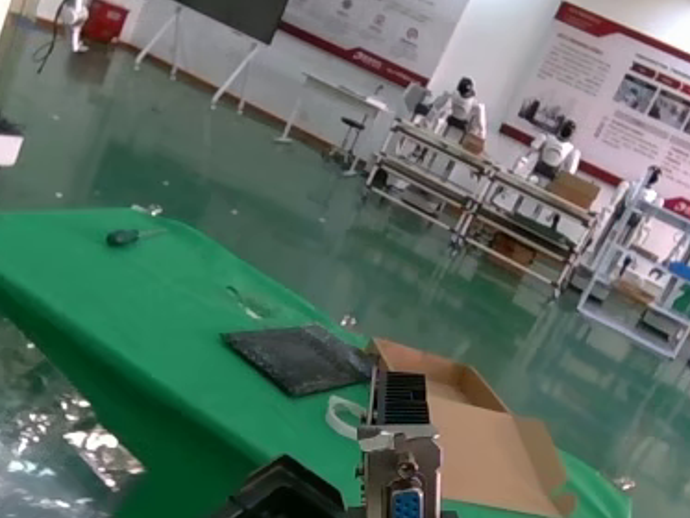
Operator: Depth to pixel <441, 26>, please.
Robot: approximately 25.4 ft
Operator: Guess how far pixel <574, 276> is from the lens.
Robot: approximately 23.2 ft
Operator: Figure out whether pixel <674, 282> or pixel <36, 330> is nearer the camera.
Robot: pixel <36, 330>
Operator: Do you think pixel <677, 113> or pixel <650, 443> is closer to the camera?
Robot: pixel <650, 443>
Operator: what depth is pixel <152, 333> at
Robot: approximately 3.7 ft
